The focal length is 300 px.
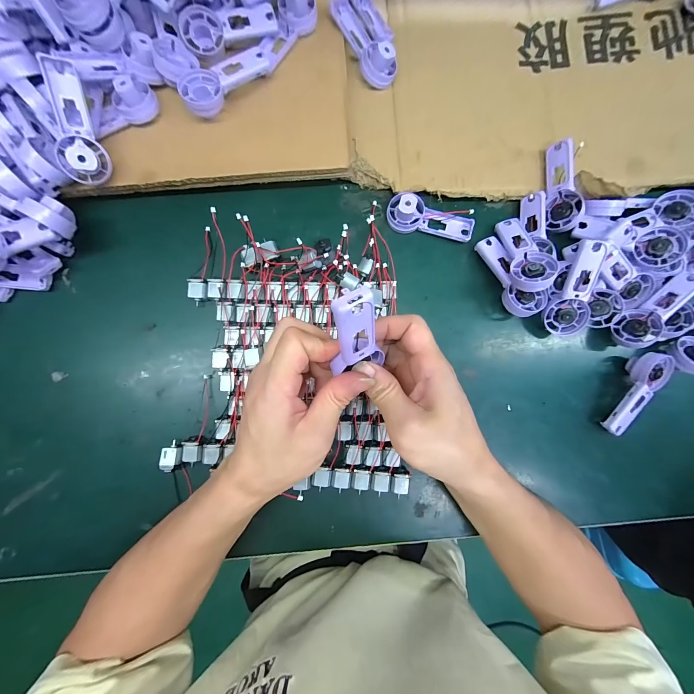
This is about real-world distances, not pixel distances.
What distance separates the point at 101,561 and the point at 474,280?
0.47m

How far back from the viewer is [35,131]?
0.919ft

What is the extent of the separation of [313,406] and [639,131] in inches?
18.69

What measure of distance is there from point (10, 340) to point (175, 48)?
335 millimetres

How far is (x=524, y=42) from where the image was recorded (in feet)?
1.14

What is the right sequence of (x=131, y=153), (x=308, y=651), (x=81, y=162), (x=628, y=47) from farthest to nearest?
(x=628, y=47) → (x=131, y=153) → (x=81, y=162) → (x=308, y=651)

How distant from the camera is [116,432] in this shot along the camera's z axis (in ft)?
1.01

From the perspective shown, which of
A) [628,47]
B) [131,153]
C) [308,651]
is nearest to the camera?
[308,651]

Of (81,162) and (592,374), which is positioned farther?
(592,374)

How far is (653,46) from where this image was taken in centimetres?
33.8

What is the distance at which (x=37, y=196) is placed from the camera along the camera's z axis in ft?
0.89

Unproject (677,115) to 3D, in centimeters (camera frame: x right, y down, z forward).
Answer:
(37.9, -26.6, 34.2)

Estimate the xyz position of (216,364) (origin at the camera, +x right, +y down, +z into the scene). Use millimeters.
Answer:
(-131, 17, 300)

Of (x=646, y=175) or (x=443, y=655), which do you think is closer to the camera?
(x=443, y=655)

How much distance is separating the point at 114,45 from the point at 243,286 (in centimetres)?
25.4

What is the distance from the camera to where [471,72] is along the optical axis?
34.4 centimetres

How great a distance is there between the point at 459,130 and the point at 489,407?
1.019 ft

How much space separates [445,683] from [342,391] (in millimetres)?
212

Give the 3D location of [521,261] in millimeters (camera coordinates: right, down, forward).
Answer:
(175, -86, 299)

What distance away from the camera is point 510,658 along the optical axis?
0.816ft

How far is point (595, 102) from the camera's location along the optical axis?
0.34m

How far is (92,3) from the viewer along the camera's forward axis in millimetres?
259

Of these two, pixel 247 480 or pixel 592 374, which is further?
pixel 592 374
